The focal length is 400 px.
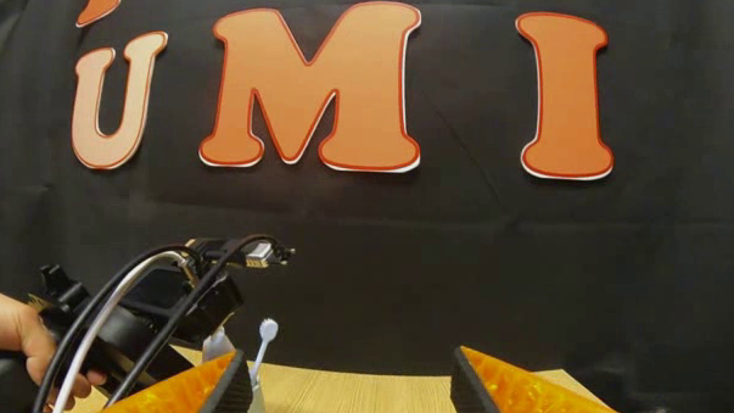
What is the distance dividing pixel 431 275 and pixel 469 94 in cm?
30.1

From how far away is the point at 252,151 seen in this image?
1.940 feet

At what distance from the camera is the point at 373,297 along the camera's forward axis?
1.855 ft

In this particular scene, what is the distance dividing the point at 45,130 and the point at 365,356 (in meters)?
0.88

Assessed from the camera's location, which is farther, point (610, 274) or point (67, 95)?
point (67, 95)

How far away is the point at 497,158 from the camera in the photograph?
52.7 centimetres

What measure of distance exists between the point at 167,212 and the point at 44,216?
407 millimetres

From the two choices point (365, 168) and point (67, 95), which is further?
point (67, 95)

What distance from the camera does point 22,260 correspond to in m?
0.67

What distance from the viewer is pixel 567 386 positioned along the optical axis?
0.46m

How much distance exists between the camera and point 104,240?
0.65m

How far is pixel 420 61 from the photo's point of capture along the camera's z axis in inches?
21.21

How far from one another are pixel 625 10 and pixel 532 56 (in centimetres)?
22.7

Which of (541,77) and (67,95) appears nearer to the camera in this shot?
(541,77)

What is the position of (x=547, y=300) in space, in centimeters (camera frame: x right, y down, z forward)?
(26.8, 16.0, 52.2)

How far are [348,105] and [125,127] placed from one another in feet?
1.47

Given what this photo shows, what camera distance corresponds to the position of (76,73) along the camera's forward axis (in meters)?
0.66

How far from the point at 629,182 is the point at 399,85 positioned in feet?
1.26

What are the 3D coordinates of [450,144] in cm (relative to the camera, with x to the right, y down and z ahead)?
(12.0, -9.9, 53.8)

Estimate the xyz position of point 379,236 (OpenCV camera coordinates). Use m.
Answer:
(0.018, 0.050, 0.562)

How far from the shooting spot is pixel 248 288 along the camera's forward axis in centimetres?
59.4
